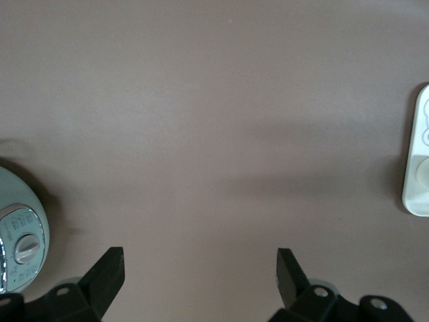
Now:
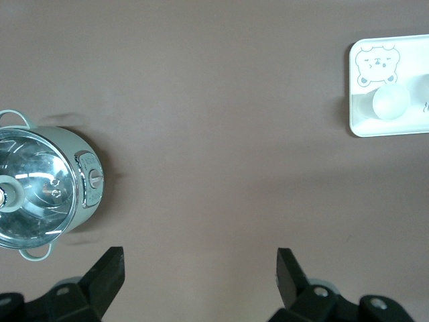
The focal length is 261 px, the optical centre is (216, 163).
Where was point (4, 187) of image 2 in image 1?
out of view
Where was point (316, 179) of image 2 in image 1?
[344, 263]
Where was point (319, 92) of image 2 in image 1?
[366, 147]
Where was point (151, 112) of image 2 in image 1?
[124, 149]
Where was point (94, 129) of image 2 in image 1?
[41, 164]
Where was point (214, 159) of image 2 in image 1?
[208, 223]
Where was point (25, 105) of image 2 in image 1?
out of view
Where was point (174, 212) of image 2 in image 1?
[146, 286]
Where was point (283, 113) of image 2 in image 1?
[311, 170]
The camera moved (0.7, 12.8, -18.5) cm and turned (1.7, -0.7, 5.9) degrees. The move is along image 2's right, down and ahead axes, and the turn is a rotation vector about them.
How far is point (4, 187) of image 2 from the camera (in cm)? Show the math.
Match in image 1: out of view, so can't triangulate
Depth by eye: about 47.8 cm
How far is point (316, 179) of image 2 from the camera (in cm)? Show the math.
Match in image 1: (344, 263)
Lens distortion: small
Corrected for the turn = (344, 263) rotated by (-1.7, 0.7, -5.9) degrees = (360, 258)
Shift in y = 258 - 179 = 79 px
Pixels from centre = 258 - 163 = 95 px
Depth = (focal length * move down - pixels from centre * move ahead) / shift = (261 * 12.8 - 95 * (-18.5)) / 79 = (3340.8 - (-1757.5)) / 79 = 5098.3 / 79 = 64.5 cm
